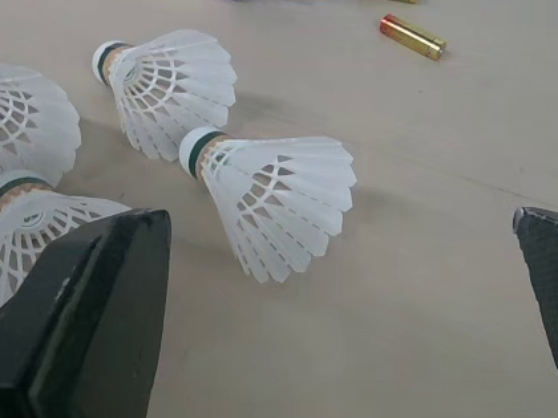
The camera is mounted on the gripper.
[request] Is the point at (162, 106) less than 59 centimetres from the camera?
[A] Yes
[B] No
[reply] A
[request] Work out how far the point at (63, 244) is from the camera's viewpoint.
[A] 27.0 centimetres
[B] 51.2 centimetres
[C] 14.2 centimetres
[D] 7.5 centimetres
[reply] D
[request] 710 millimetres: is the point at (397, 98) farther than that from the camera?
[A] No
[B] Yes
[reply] A
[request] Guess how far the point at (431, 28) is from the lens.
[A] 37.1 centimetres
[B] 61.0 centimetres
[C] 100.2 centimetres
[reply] A
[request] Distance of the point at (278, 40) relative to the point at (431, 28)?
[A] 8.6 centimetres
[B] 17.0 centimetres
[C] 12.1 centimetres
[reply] C
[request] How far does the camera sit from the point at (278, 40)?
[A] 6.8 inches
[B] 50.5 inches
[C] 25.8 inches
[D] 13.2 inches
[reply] D
